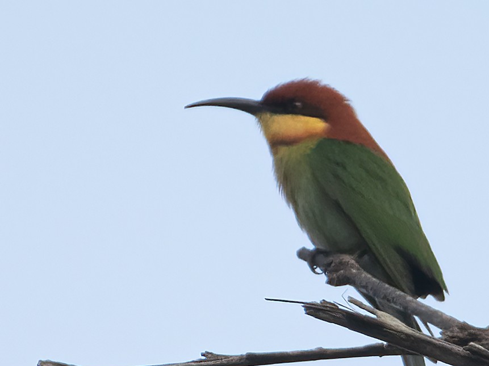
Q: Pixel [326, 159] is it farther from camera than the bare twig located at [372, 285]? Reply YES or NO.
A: YES
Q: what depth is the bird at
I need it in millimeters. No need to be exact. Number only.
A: 609
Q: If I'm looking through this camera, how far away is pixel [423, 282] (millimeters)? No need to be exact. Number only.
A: 587
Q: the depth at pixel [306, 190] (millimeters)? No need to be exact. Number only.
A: 611
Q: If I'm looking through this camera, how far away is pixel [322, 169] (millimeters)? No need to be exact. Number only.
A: 613
